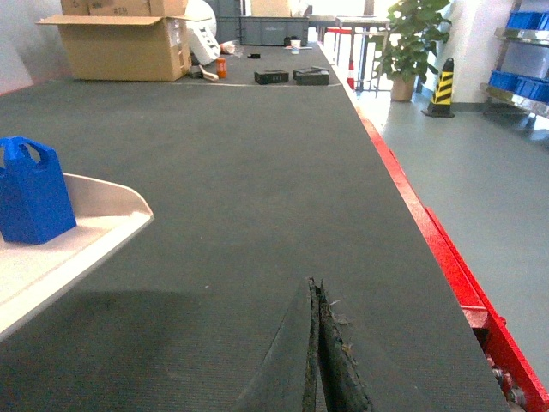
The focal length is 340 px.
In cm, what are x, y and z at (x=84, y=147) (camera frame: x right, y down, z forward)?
(-46.2, -15.4, 80.5)

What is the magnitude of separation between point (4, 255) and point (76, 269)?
0.307 ft

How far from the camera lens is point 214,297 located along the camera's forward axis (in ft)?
1.275

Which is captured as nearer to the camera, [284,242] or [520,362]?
[520,362]

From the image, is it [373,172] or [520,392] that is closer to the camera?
[520,392]

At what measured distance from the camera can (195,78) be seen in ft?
5.189

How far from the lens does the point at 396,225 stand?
532 millimetres

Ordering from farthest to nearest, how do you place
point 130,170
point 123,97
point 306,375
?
point 123,97 > point 130,170 > point 306,375

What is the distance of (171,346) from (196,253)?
0.481 ft

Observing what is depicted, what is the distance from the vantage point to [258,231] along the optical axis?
0.508 meters

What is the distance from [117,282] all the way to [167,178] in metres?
0.302

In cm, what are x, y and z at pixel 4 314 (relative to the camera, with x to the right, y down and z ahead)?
(-18.4, 6.8, 22.7)

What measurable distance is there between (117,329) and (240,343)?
12.8 centimetres

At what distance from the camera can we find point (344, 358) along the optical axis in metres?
0.069

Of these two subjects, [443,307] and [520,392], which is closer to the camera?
[520,392]

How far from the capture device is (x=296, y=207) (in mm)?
575

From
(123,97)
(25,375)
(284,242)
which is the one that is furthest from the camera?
(123,97)

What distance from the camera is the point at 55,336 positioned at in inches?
13.31

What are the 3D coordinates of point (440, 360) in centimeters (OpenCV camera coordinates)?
(15.2, 14.1, 32.4)

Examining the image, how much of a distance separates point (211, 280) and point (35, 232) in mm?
185

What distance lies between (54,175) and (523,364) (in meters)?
0.474

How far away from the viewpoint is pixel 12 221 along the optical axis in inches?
12.12

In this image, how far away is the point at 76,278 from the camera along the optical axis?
0.262 meters
